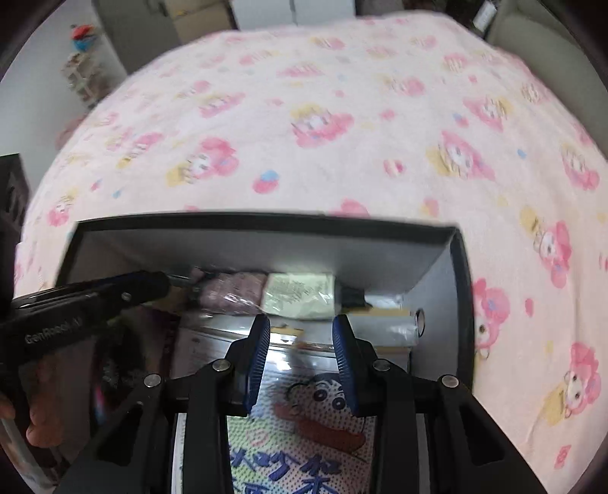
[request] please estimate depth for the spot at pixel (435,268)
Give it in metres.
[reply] 0.126
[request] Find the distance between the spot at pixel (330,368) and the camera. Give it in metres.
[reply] 0.143
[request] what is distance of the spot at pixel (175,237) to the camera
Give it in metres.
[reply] 0.152
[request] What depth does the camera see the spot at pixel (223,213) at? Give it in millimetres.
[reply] 131
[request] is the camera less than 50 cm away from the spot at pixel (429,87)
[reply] yes
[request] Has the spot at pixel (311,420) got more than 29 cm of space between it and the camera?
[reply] no
